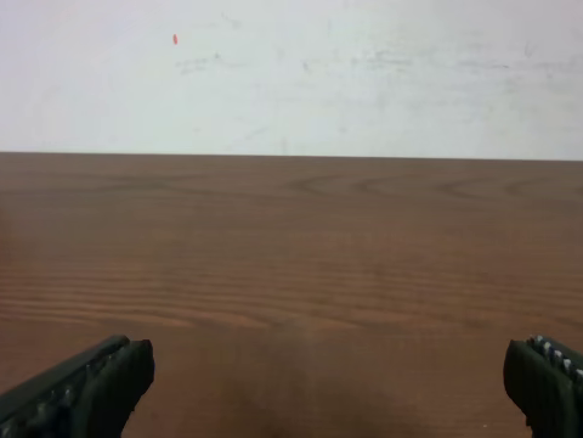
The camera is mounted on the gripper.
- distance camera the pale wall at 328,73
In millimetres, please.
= 558
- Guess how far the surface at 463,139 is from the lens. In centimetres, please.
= 58.5
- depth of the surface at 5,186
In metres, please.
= 0.561
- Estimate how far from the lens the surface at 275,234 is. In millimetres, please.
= 438
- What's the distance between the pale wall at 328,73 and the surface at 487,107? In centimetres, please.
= 24.1
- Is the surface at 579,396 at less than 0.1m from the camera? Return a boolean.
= true
